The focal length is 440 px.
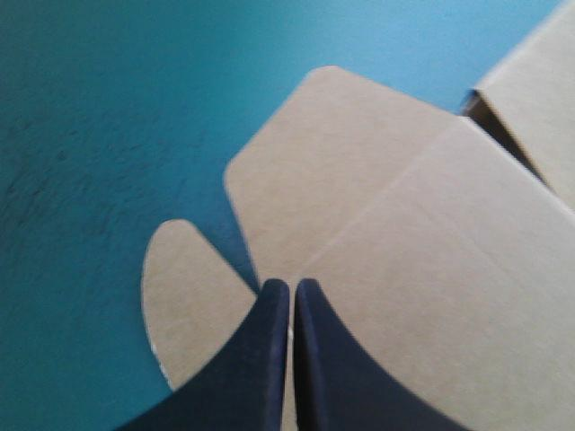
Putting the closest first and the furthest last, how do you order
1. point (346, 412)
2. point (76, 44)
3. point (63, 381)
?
point (346, 412), point (63, 381), point (76, 44)

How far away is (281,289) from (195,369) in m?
0.257

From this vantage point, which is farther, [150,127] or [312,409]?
[150,127]

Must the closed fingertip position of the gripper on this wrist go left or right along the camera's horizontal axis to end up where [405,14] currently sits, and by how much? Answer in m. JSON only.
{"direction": "right", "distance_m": 0.106}

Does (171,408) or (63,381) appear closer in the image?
(171,408)

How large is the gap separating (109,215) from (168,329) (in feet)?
0.368

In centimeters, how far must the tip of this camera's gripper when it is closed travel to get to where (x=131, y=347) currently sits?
27.1

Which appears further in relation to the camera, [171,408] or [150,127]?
[150,127]

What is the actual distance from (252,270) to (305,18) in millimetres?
238

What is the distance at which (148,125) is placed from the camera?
0.404m

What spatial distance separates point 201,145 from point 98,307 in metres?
0.158

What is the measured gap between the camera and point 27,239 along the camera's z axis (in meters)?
0.382

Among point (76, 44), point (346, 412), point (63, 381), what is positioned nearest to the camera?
point (346, 412)

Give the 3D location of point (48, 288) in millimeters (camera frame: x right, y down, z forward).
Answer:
(-195, 77, 368)

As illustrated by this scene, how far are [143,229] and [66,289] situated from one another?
7.7 cm

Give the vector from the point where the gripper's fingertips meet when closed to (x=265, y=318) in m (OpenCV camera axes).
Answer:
(-0.006, -0.006, -0.027)

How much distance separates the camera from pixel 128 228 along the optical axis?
0.376m

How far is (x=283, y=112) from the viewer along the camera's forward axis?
38.5 centimetres

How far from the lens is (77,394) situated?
1.122 ft

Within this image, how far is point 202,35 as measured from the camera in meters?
0.424

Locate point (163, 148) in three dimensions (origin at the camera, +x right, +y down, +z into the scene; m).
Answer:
(-0.109, -0.041, 0.395)

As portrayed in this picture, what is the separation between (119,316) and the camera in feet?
1.168

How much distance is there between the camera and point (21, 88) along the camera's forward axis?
0.428m

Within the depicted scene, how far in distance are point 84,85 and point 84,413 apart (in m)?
0.284

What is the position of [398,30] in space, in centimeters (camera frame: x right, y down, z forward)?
(10.0, -14.7, 39.9)

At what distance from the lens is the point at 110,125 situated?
0.408 metres

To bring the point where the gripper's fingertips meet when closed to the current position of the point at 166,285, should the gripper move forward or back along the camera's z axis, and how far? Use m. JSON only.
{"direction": "forward", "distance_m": 0.234}
